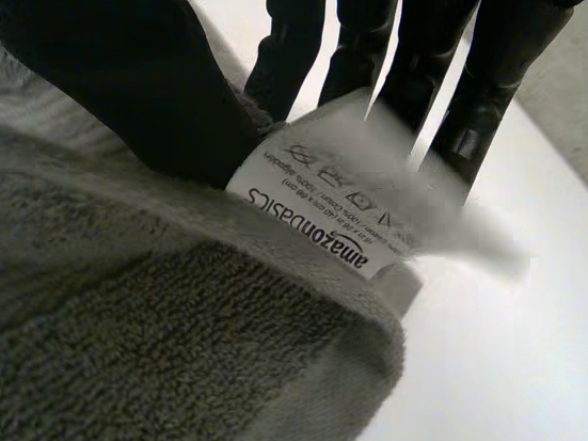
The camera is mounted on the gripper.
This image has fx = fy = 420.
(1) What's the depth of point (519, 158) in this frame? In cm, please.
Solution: 44.0cm
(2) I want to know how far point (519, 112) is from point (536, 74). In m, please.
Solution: 0.049m
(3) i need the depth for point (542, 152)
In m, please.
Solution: 0.483m
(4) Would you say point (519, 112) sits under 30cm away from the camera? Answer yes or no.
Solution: no
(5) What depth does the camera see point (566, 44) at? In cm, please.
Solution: 47.0cm
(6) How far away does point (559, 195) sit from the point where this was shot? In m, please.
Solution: 0.447m
